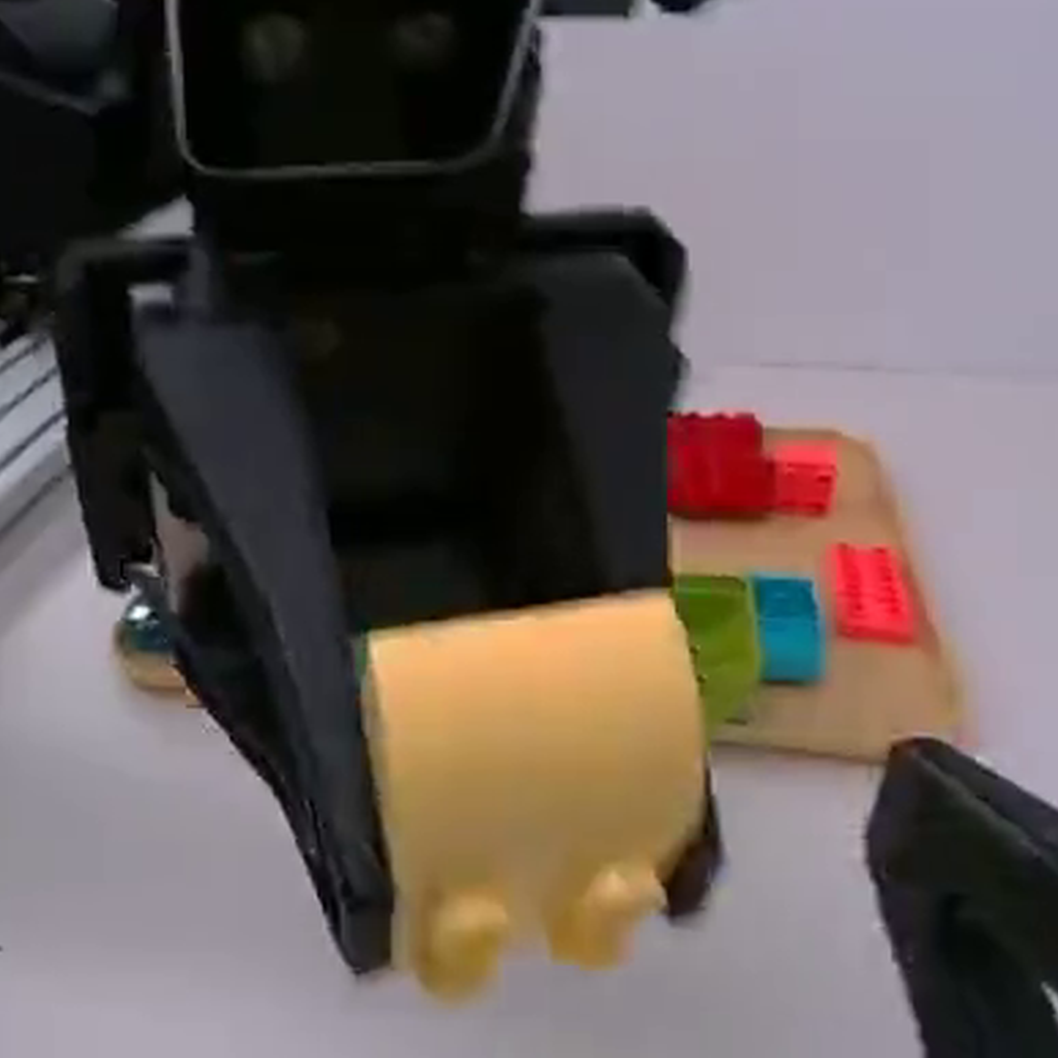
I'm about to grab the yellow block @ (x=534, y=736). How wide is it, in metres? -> Approx. 0.031m
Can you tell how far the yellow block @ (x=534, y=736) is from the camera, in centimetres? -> Approx. 10.2cm
